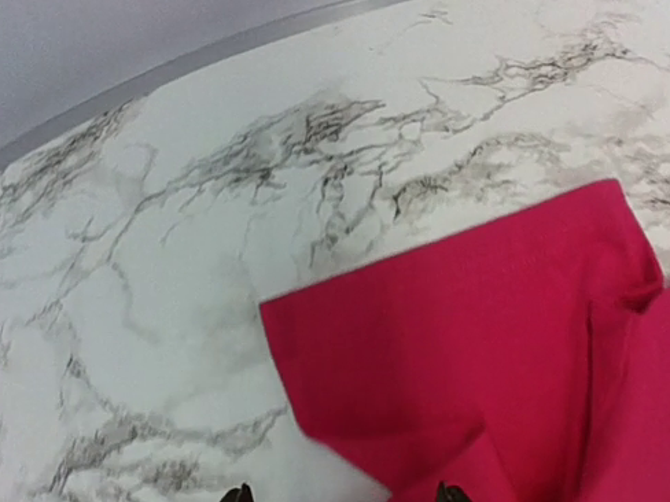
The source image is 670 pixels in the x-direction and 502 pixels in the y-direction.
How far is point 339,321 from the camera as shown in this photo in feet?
0.611

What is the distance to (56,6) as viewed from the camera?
201 millimetres

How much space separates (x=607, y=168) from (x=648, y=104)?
5.0 cm

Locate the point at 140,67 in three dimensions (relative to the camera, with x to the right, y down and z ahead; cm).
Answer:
(-12.5, -11.9, 26.6)

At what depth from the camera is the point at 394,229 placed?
0.196m

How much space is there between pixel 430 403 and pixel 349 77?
0.525 ft

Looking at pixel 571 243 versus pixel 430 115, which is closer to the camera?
pixel 571 243

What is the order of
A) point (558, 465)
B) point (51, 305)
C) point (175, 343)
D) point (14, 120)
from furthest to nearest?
point (14, 120) > point (51, 305) > point (175, 343) > point (558, 465)

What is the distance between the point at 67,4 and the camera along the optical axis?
20.3 cm

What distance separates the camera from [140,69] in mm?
267

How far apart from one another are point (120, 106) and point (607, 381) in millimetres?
292

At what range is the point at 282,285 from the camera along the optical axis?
19.8 cm

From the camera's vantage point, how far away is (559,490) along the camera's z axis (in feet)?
0.485

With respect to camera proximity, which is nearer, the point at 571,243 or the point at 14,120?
the point at 571,243

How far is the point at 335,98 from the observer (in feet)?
0.729

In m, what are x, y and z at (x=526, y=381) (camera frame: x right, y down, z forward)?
(0.074, 0.050, 0.163)

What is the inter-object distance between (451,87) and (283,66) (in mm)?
89

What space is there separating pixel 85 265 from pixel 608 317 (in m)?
0.251

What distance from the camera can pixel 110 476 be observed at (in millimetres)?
186

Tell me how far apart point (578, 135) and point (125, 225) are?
0.751ft

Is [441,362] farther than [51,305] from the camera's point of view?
No

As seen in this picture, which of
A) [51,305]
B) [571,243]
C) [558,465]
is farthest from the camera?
[51,305]

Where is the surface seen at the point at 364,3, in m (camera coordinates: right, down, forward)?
(0.017, -0.143, 0.242)
